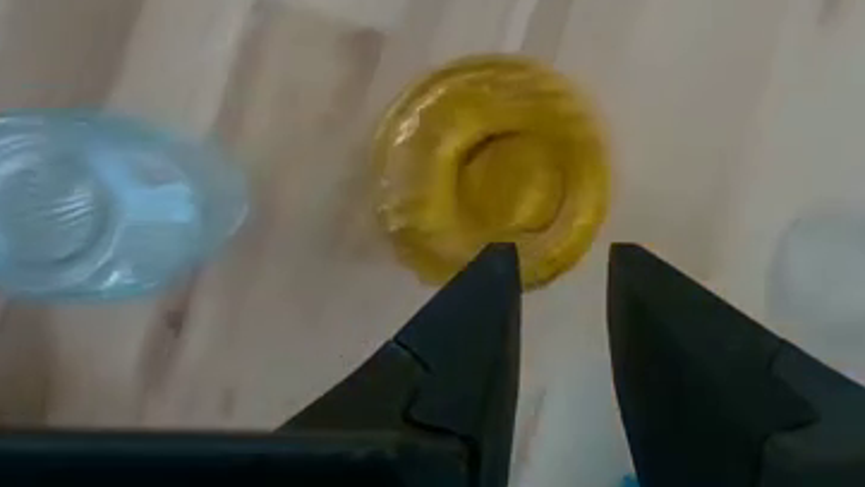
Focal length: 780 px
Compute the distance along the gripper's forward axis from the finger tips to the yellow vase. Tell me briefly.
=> 2.6 inches or so.
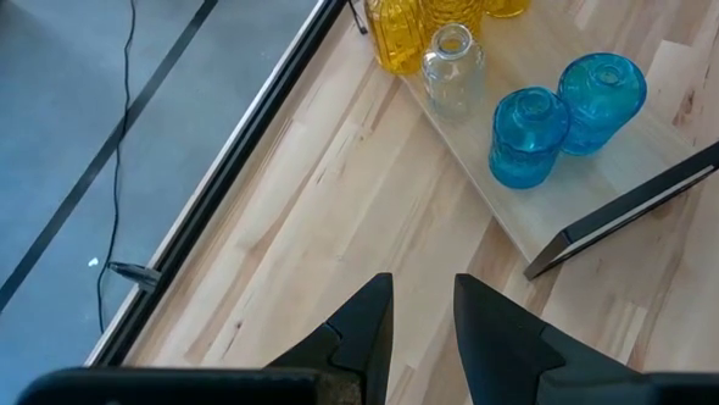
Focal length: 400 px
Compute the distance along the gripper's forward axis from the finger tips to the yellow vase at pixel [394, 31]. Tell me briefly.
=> 14.1 inches or so.
